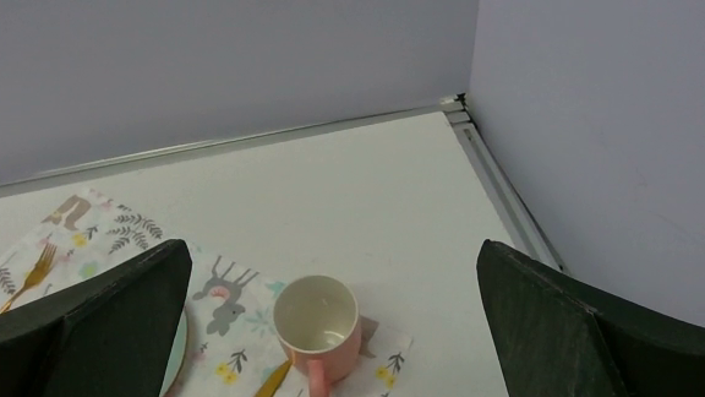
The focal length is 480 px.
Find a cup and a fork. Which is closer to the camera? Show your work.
Cup: at (316, 309), depth ≈ 49.9 cm
Fork: at (44, 262), depth ≈ 64.6 cm
Depths: 49.9 < 64.6
Closer to the camera: cup
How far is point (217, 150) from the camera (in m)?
0.775
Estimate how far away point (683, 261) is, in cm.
40.6
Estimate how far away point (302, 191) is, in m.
0.685
